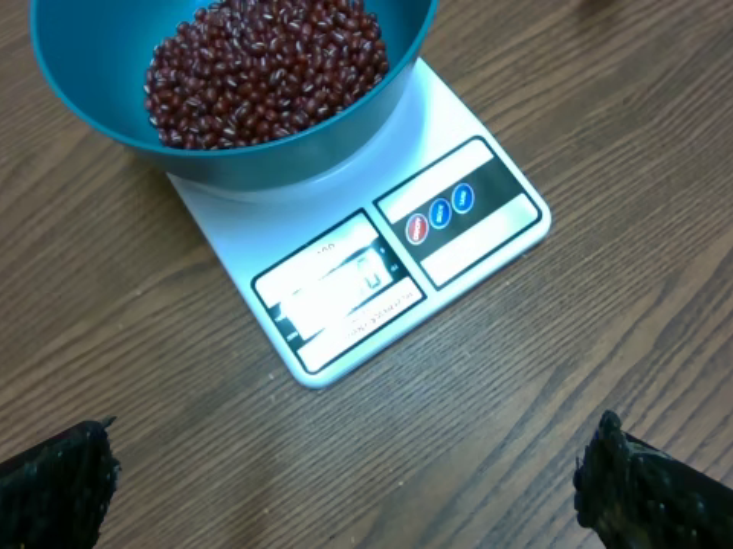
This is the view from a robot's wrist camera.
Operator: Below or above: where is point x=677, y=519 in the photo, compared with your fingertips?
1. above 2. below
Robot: 2
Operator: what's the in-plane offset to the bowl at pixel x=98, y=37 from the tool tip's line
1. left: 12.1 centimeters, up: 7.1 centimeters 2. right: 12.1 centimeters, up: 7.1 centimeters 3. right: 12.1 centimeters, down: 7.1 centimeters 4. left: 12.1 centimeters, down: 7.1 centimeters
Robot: 1
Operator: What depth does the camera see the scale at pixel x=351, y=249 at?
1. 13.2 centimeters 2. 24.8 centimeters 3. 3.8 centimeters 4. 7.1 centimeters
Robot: 2
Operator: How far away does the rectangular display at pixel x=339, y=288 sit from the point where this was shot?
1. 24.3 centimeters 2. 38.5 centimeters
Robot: 1
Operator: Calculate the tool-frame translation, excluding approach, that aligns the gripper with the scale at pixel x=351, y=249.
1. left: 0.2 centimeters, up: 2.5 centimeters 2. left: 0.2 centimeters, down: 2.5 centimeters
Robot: 2
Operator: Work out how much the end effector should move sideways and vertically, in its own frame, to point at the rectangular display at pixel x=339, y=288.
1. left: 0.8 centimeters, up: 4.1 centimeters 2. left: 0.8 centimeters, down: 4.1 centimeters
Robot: 2
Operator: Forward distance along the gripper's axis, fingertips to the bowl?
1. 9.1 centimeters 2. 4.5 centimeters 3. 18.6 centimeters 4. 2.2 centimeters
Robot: 3
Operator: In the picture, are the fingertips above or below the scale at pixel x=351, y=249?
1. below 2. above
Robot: 1
